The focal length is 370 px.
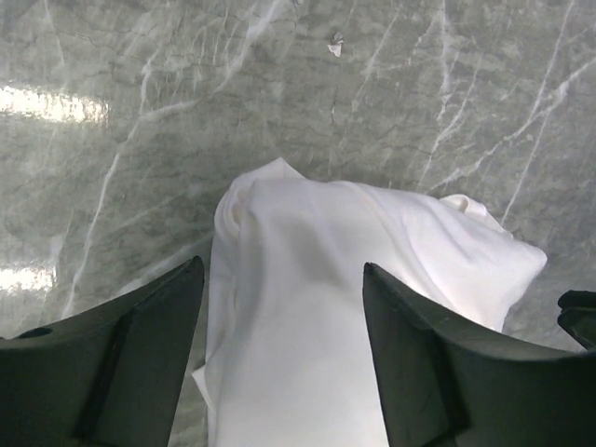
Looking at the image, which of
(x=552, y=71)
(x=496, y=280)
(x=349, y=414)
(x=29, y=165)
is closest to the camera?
(x=29, y=165)

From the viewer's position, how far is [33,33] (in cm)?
15.9

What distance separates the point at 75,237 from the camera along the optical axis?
181 millimetres

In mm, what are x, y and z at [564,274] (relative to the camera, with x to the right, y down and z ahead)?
(281, 51, 378)

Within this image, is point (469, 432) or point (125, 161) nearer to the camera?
point (469, 432)

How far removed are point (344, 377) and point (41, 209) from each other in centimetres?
18.9

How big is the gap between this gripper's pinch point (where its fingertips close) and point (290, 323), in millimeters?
56

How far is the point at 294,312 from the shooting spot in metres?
0.194

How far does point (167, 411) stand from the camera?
0.362 feet

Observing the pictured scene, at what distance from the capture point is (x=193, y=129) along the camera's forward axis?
0.195 meters

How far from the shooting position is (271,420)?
0.659 ft

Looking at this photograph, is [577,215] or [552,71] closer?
[552,71]

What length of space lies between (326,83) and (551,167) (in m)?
0.247

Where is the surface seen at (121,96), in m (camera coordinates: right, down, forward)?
(-0.086, -0.064, 0.178)

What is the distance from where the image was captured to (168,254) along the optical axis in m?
0.202

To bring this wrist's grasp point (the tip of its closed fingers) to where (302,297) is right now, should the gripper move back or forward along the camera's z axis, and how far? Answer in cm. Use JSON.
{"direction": "forward", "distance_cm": 4.6}

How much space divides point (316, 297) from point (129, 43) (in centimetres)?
15.9

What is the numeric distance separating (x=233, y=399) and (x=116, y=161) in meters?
0.135

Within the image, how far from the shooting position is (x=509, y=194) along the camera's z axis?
31.5 centimetres

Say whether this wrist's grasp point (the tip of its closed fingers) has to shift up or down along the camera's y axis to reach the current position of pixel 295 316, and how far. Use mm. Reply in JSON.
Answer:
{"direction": "down", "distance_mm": 31}

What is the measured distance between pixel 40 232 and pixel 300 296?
0.433 feet

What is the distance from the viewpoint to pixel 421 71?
25.1 cm

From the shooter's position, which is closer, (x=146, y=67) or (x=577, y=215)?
(x=146, y=67)

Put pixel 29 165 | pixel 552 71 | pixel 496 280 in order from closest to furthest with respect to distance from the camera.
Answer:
1. pixel 29 165
2. pixel 496 280
3. pixel 552 71

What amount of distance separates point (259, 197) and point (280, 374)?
9.7cm

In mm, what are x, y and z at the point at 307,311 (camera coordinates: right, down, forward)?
(6, 47, 199)

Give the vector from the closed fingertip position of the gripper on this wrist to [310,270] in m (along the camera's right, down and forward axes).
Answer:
(0.013, 0.006, 0.044)
